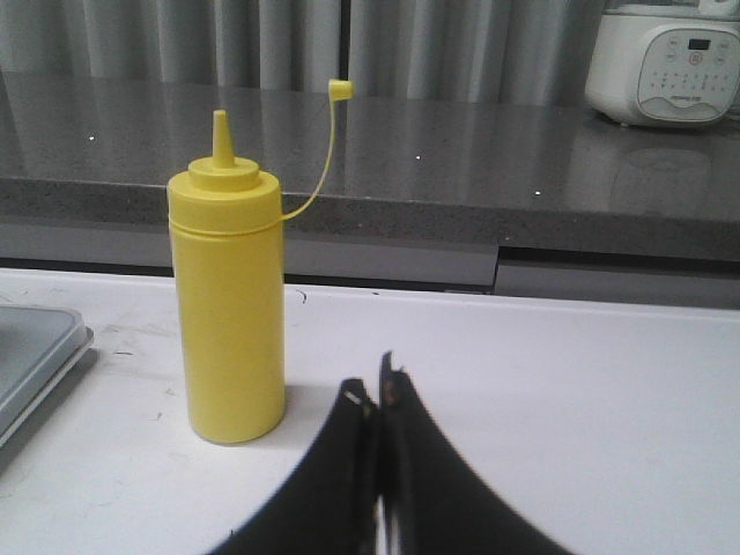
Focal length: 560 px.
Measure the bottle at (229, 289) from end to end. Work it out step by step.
True size: about 19.9 cm
Opposite edges: (221, 110), (236, 441)
Apparent size = sqrt((236 - 221)^2 + (441 - 110)^2) = 331 px
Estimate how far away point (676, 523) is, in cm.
31.4
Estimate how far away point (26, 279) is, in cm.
54.8
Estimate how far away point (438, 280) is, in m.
0.557
